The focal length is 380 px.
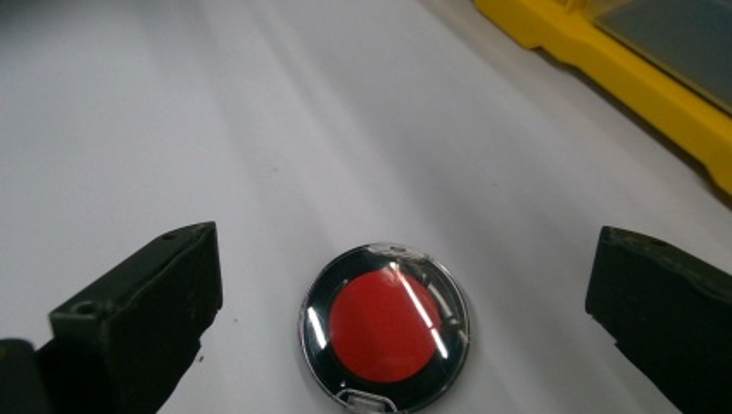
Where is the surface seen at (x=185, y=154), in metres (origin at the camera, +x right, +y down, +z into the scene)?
(-0.094, -0.027, 0.195)

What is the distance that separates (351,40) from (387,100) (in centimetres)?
5.9

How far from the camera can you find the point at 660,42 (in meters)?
0.169

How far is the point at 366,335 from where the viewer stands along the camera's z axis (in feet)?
0.443

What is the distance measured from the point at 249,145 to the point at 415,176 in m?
0.087

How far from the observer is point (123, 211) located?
0.179m

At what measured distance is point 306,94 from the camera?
212 mm

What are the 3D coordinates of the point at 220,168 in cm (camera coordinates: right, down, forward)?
(-7.3, -1.9, 18.8)

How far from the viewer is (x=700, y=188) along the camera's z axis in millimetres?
165

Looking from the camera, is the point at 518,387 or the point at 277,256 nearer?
the point at 518,387

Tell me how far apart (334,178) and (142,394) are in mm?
129

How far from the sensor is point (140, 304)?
6.1 cm

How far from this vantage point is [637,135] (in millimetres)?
182

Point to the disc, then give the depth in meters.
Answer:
(385, 326), 0.136 meters

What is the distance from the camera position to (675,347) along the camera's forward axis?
0.066 meters

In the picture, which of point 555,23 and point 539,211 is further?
point 555,23

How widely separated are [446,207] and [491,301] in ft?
0.146

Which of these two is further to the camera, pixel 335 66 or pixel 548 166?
pixel 335 66
